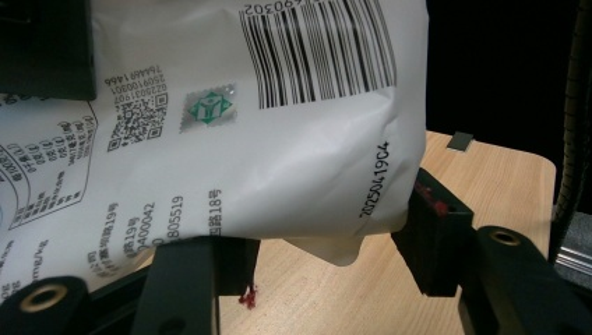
<question>Less than 4.6 cm from the camera: is that where the point at (379,95) is? Yes or no?</question>
<answer>No.</answer>
<question>How far into the scene is the point at (328,99), counting from the camera?</question>
<answer>About 6.4 cm.</answer>
<question>Camera distance of the point at (134,158)?</question>
<answer>About 6.7 cm.</answer>
<question>Less than 9 cm between the lens and the point at (186,196)? Yes or no?</question>
<answer>Yes.</answer>
<question>Quick one: the point at (231,316) or the point at (353,170), which is farther out from the camera?</question>
<answer>The point at (231,316).</answer>
<question>dist the point at (328,99) to the point at (405,189)?</question>
<answer>About 2.7 cm.</answer>
<question>what is distance between the point at (186,196) and the point at (231,316)</question>
<answer>About 16.4 cm.</answer>
<question>In the actual world, the point at (379,95) is how far from the point at (134,158)?</question>
<answer>About 5.4 cm.</answer>
